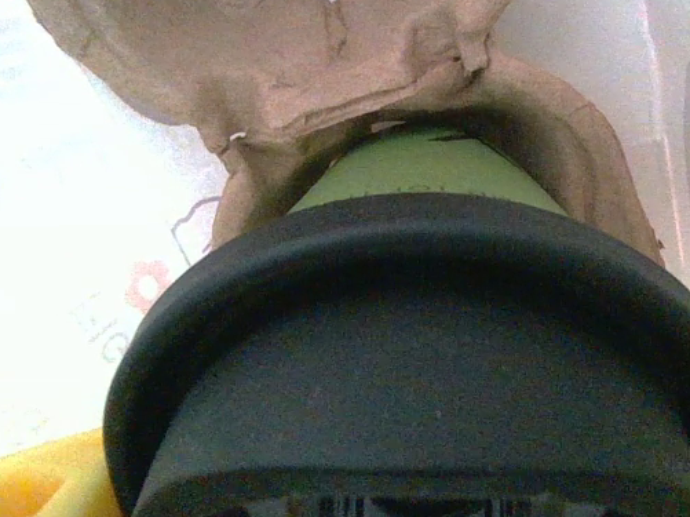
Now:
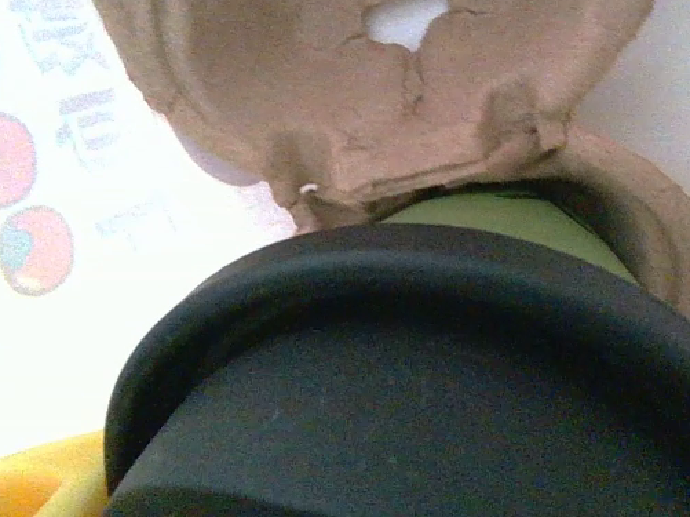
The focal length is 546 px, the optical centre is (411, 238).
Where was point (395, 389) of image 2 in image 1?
moved
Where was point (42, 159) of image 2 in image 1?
out of view
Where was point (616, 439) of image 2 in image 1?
on the gripper
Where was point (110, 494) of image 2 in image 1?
on the gripper
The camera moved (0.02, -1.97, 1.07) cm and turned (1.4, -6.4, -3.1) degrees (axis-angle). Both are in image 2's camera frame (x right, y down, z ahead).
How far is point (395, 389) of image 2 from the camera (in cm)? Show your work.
Same point in image 1: it moved, so can't triangulate
Depth by eye: about 5.5 cm
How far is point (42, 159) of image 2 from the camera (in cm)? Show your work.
Same point in image 1: out of view, so can't triangulate
Depth by eye: about 18.4 cm
